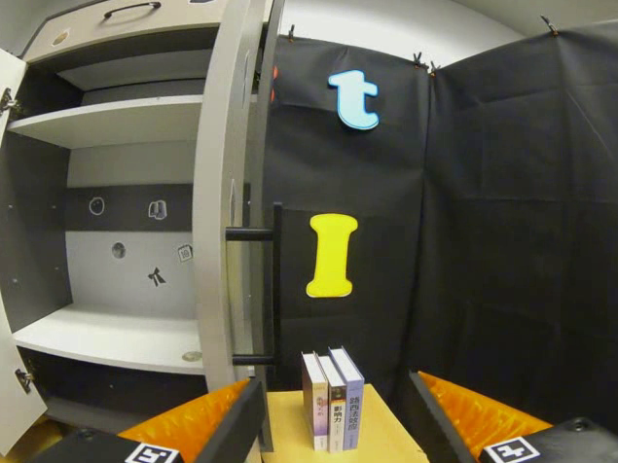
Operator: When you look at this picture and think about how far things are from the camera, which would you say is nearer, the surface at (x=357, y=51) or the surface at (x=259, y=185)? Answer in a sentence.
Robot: Between the surface at (x=357, y=51) and the surface at (x=259, y=185), the lens is nearest to the surface at (x=259, y=185).
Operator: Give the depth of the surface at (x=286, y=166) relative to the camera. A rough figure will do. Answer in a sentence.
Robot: From the look of it, the surface at (x=286, y=166) is 100 cm from the camera.
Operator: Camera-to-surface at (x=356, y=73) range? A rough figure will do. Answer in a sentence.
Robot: In camera coordinates, the surface at (x=356, y=73) has a depth of 101 cm.
